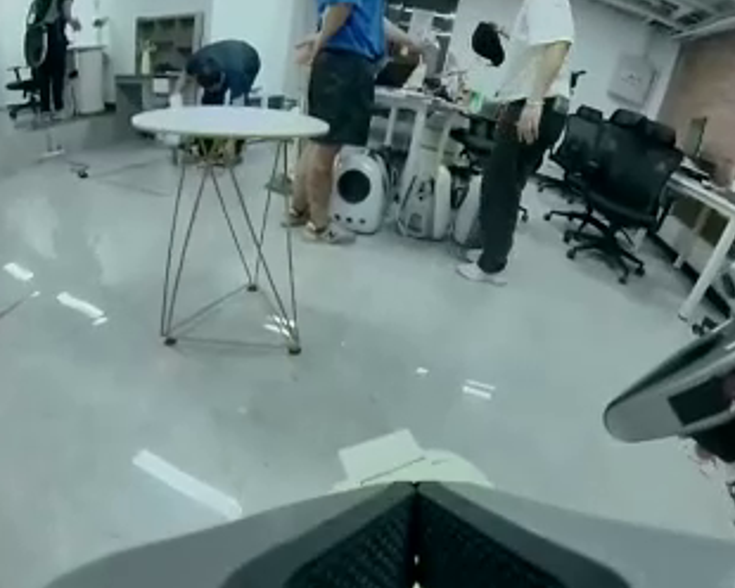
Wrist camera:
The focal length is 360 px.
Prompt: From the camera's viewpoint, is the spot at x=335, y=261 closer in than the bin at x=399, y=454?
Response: no

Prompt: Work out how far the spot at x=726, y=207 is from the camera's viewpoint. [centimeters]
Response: 141

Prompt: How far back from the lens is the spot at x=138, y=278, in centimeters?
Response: 135

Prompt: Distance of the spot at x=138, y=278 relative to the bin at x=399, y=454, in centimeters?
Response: 137

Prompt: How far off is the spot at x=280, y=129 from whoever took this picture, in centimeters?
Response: 76

